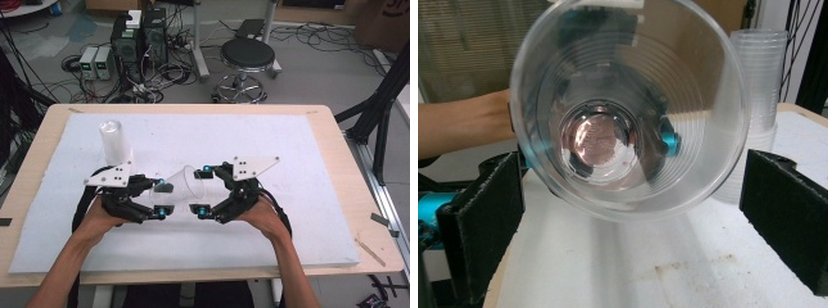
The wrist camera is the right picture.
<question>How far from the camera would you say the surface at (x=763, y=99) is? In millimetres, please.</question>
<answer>Approx. 279 mm.</answer>
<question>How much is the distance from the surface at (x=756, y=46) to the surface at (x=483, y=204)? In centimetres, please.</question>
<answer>Approx. 27 cm.</answer>
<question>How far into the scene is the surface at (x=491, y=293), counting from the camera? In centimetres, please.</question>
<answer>Approx. 23 cm.</answer>
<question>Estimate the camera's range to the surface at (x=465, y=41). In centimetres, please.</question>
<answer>Approx. 234 cm.</answer>
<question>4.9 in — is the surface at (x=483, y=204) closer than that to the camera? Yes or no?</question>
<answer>Yes.</answer>
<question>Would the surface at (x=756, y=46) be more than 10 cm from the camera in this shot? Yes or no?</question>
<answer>Yes.</answer>
